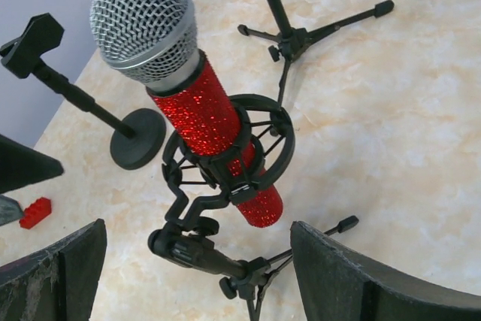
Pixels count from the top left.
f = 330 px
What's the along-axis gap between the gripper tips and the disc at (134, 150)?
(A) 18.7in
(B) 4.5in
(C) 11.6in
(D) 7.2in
(C)
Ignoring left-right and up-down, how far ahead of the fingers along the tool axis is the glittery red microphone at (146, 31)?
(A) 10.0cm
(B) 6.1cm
(B)
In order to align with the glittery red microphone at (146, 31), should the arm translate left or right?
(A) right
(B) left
(B)
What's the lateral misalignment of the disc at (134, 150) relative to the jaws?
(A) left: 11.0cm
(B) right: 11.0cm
(A)
